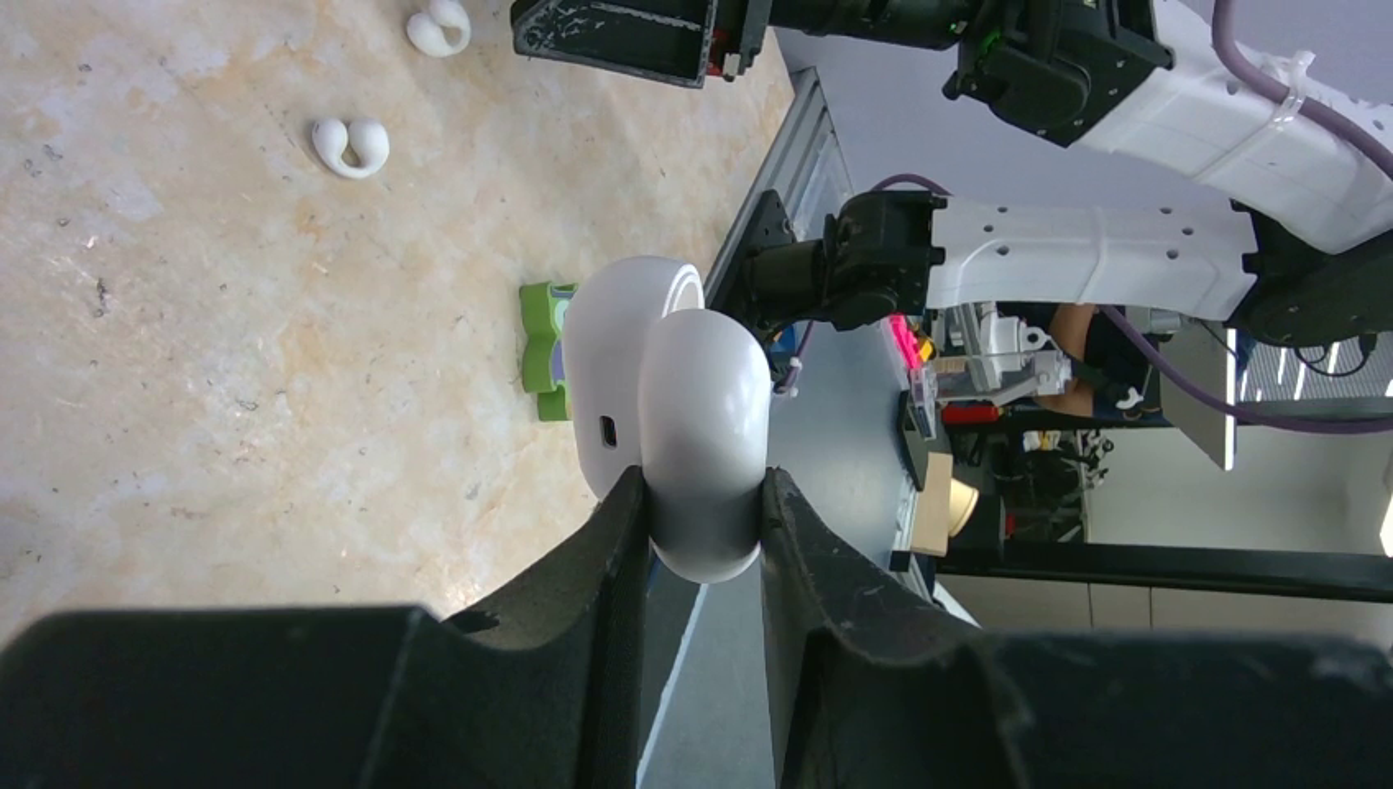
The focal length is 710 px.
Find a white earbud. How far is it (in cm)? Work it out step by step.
Position in the image: (365, 135)
Edge pixels: (350, 124), (350, 176)
Size in the image = 176 − 124 = 52 px
Real size ≈ 2.0 cm
Depth = focal length × real size / size in the image = 710 × 2.0 / 52 = 27.3 cm
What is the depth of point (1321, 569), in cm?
378.3
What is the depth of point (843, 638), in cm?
6.4
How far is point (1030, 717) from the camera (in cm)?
3.3
